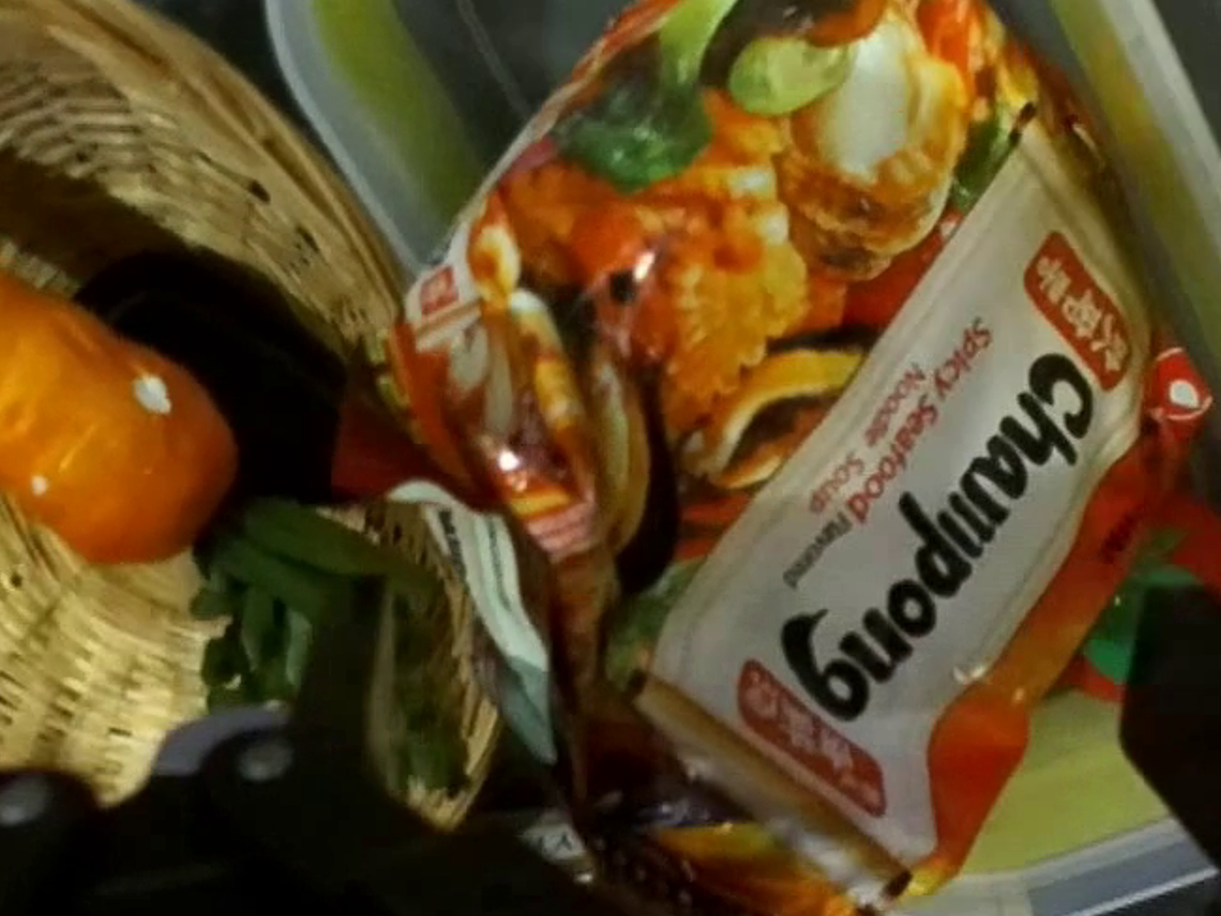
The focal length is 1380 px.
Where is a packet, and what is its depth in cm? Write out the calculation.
Pixel: (800, 379)
Endpoints: (557, 734), (1062, 89)
Apparent size = √((1062 − 557)² + (734 − 89)²) = 819 px
Physical size ≈ 13.7 cm
Distance from the camera = focal length × physical size / apparent size = 1380 × 13.7 / 819 = 23.1 cm
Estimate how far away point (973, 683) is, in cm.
23.1
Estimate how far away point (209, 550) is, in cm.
27.4
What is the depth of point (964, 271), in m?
0.224
